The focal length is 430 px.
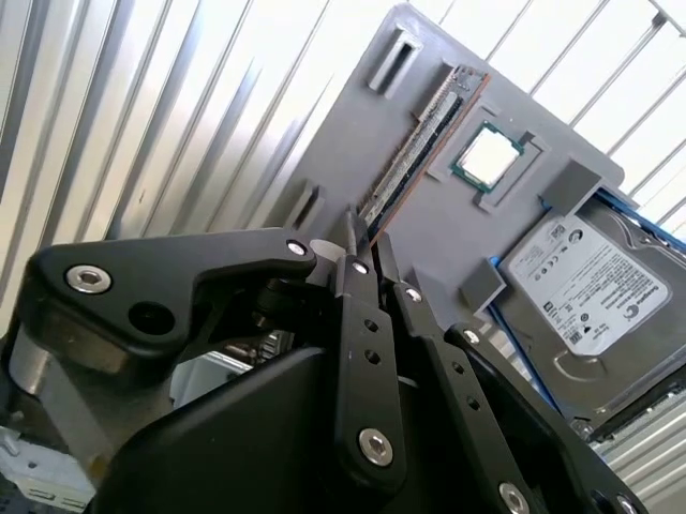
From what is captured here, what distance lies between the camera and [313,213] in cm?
30.1

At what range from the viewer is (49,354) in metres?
0.064

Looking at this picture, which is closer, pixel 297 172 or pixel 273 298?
pixel 273 298

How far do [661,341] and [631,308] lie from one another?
24 millimetres

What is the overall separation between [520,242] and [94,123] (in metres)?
0.310

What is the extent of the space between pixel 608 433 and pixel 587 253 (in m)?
0.105

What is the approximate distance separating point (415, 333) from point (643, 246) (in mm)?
198

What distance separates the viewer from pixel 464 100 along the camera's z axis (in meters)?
0.131

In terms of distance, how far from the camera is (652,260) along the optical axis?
0.224 m

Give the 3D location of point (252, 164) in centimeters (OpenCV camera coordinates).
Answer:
(-6.2, -6.4, 29.4)

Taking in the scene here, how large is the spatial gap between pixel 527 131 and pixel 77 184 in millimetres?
315

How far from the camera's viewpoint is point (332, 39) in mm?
258

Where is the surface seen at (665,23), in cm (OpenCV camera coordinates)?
(20.1, -14.5, 26.2)

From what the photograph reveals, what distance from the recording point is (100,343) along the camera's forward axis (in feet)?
0.198

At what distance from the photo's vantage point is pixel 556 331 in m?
0.256

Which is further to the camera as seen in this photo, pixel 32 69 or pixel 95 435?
pixel 32 69

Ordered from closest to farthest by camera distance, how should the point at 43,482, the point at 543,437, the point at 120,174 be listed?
1. the point at 543,437
2. the point at 43,482
3. the point at 120,174

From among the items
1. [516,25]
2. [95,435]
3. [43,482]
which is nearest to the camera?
[95,435]

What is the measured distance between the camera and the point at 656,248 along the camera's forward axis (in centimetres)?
22.5

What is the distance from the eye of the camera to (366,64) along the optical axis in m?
0.263

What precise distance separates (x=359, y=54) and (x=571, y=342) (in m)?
0.215

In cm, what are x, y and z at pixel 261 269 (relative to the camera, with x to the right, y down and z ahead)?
(-1.8, 0.3, 9.5)

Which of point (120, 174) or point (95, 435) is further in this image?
point (120, 174)
